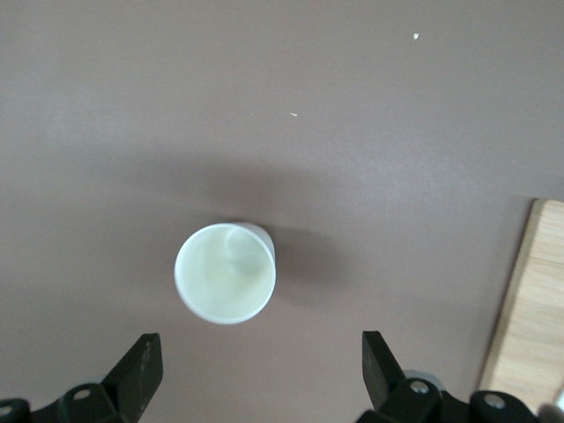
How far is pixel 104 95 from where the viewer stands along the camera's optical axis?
1.085 feet

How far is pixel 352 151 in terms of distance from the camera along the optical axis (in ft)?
1.028

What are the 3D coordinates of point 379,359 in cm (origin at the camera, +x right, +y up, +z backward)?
(3.4, -5.3, -12.2)

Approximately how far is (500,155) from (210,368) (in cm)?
34.6

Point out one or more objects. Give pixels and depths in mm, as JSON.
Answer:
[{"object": "wooden cutting board", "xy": [529, 308], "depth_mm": 299}]

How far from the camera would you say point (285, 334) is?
338 millimetres

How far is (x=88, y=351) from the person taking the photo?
361mm

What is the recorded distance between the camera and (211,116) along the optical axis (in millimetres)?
323

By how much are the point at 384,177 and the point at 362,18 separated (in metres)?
0.143

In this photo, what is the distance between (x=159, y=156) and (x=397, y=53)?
0.791 ft

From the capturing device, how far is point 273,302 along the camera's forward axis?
1.102 ft

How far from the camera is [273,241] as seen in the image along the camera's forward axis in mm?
330

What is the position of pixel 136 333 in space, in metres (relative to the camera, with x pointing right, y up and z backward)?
(-0.155, -0.126, -0.354)

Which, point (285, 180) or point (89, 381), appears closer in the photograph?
point (285, 180)

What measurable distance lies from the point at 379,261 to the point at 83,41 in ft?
1.163

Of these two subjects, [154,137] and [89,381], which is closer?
[154,137]

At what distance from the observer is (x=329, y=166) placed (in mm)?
317
